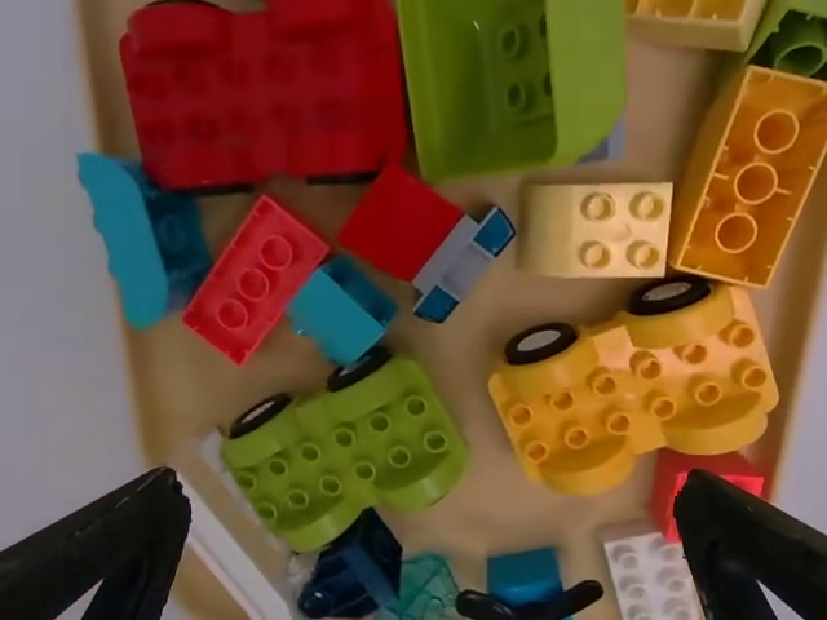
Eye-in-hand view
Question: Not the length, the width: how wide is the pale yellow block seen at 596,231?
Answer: approximately 3.1cm

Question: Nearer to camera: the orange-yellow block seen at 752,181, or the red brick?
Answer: the orange-yellow block

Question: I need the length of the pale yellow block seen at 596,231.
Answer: approximately 5.0cm

